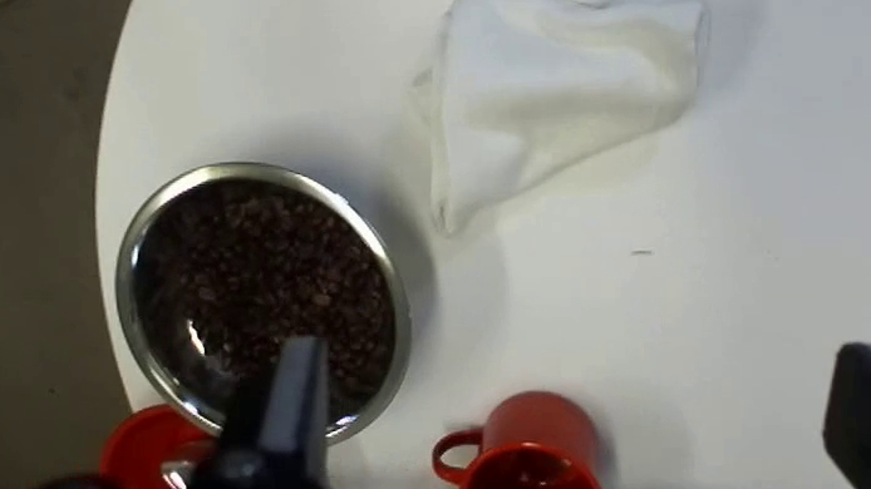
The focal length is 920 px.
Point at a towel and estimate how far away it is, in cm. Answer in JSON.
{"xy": [559, 70], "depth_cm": 53.8}
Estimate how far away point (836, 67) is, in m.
0.533
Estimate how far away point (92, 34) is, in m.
1.519
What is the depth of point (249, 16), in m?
0.606
